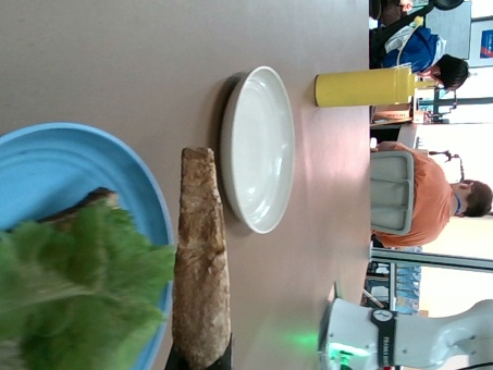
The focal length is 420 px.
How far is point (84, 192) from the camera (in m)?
0.28
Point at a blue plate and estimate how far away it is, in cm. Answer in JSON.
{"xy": [33, 172], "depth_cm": 24.1}
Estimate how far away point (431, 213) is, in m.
2.04
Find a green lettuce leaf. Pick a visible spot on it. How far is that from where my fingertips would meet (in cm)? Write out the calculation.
Where the fingertips would meet: pixel (204, 357), depth ≈ 16.4 cm
Green lettuce leaf: pixel (76, 292), depth ≈ 23.3 cm
Ahead = object depth - fingertip depth = 23.3 - 16.4 = 6.9 cm
Right of the fingertips ≈ -7.5 cm
Down from the fingertips ≈ -1.0 cm
Distance = √(ahead² + right² + down²) = √(6.9² + (-7.5)² + (-1.0)²) = 10.2 cm
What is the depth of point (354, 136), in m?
1.23
